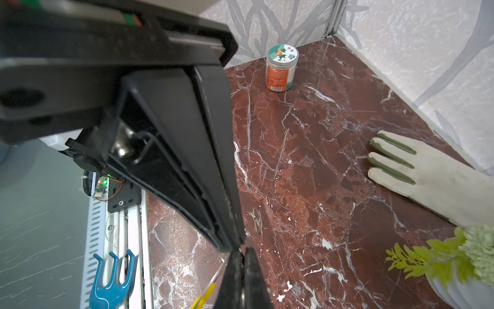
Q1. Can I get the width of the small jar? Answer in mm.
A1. I'd put it at 80 mm.

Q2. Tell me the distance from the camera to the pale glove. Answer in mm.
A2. I'd estimate 368 mm.

